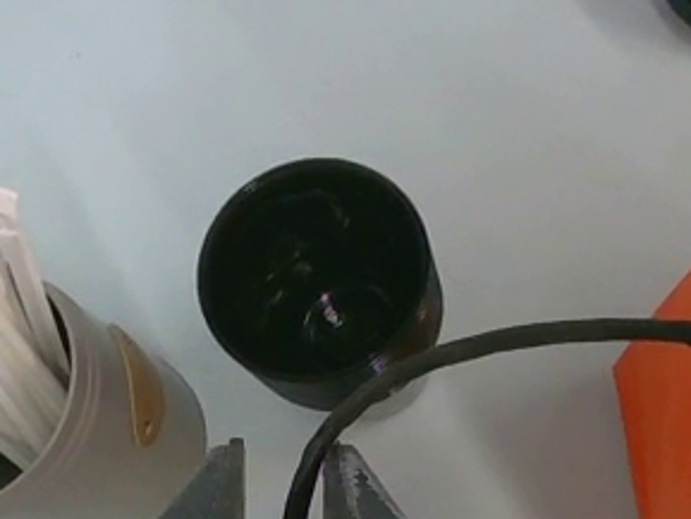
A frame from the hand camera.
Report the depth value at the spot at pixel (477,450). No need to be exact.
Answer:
Roughly 0.46 m.
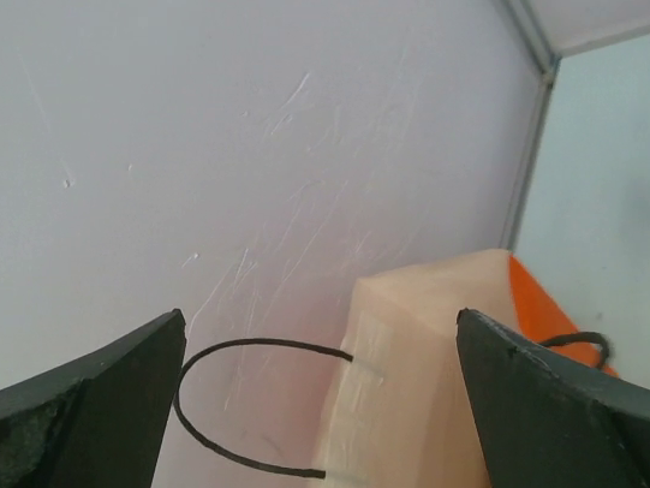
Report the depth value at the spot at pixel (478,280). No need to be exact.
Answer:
Roughly 0.32 m.
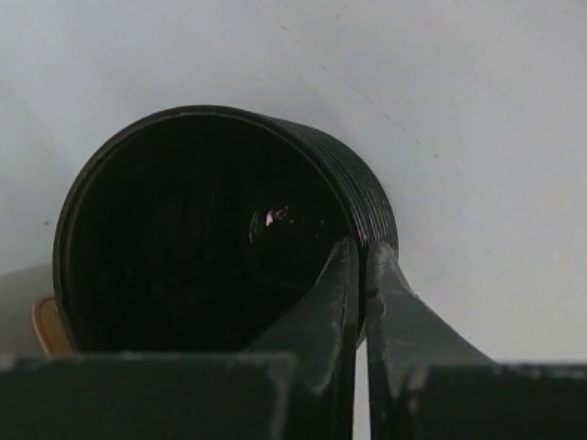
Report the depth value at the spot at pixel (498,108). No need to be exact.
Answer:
Roughly 0.27 m.
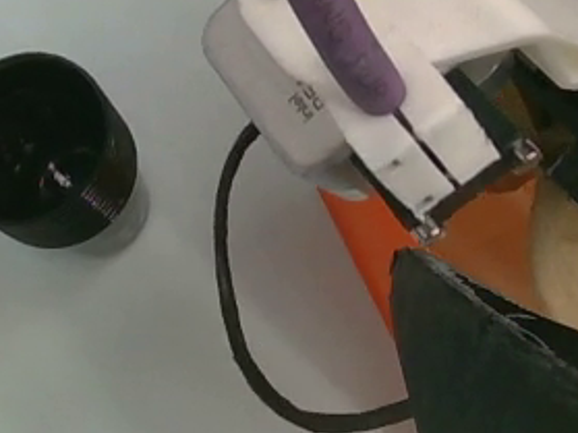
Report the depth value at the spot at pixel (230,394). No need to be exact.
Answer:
Roughly 0.48 m.
